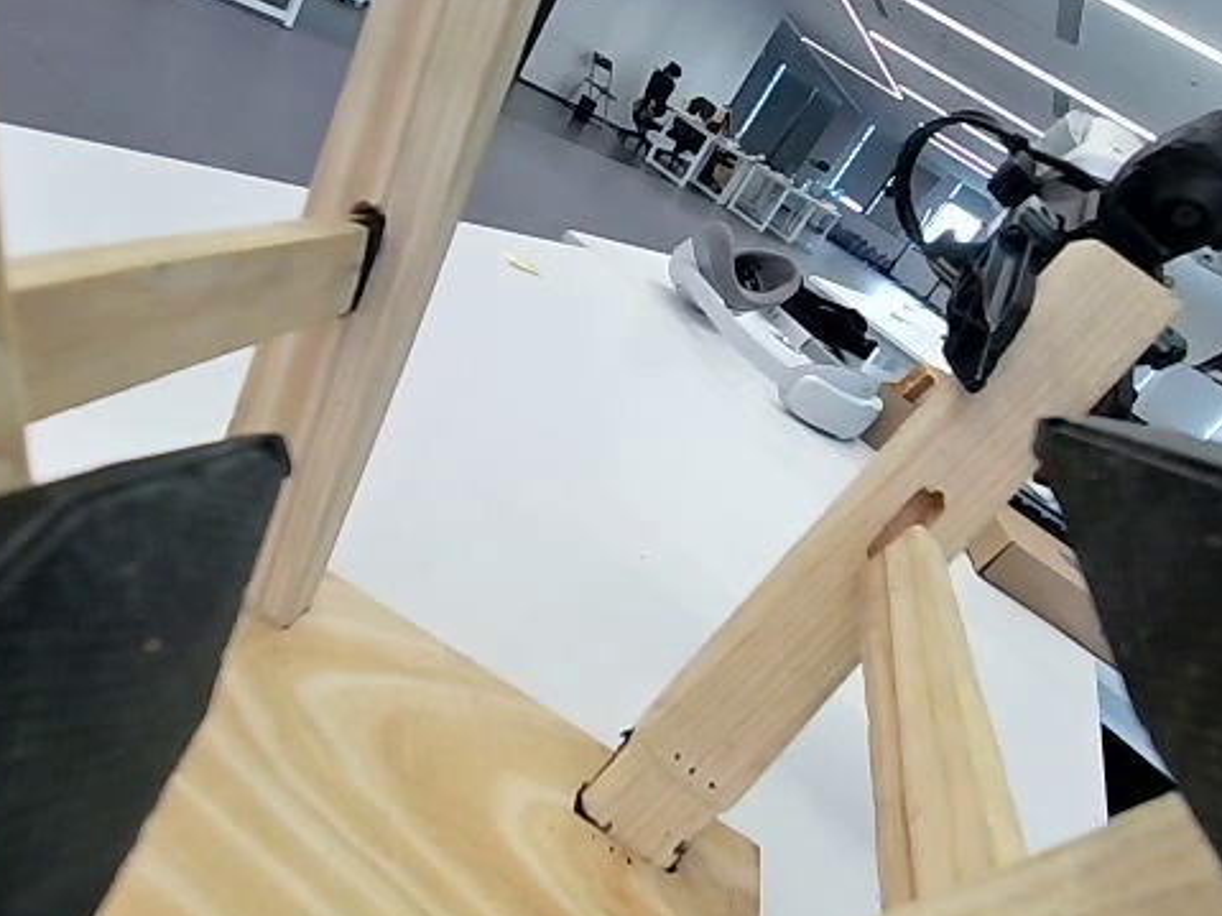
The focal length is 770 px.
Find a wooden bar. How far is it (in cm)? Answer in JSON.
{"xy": [758, 682], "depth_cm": 24.1}
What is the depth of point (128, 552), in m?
0.063
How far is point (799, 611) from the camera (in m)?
0.239
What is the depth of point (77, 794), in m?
0.060
